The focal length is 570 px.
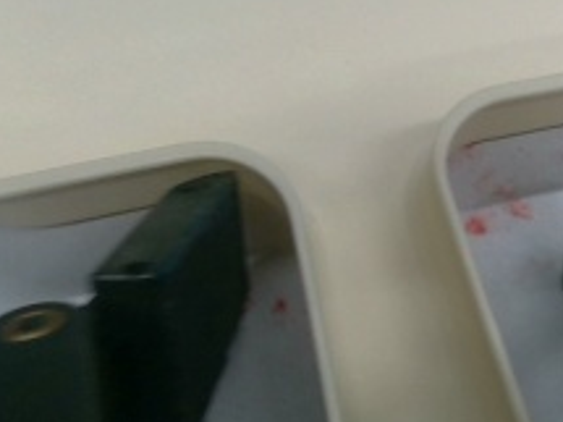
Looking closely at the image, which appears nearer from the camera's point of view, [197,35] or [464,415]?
[464,415]

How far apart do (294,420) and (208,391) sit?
24mm

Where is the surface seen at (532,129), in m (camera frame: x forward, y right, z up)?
(0.109, 0.051, 0.017)

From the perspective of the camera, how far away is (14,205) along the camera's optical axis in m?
0.10

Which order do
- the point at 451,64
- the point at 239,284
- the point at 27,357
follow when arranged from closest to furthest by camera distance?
1. the point at 27,357
2. the point at 239,284
3. the point at 451,64

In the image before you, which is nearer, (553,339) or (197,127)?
(553,339)

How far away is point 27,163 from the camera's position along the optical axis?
12.1 cm

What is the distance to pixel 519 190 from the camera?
4.17 inches

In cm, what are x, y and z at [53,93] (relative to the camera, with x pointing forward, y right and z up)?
(12.7, -4.6, 2.4)

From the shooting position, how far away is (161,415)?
0.07 metres

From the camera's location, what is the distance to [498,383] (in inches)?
3.44

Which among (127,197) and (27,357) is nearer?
(27,357)

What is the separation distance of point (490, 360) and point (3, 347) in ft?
0.23

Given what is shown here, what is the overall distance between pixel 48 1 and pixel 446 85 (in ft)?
0.29

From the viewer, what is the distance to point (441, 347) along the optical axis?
90 mm

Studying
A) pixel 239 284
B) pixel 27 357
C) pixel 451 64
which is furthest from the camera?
pixel 451 64

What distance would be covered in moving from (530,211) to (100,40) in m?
0.10

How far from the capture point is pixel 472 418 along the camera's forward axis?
8.4cm

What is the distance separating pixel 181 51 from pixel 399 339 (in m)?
0.08

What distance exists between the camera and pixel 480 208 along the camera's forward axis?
0.10 meters

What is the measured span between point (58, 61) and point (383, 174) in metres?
0.07

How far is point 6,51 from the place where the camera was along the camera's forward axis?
0.13 metres

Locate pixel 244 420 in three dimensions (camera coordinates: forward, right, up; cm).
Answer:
(9.7, -0.6, -3.6)
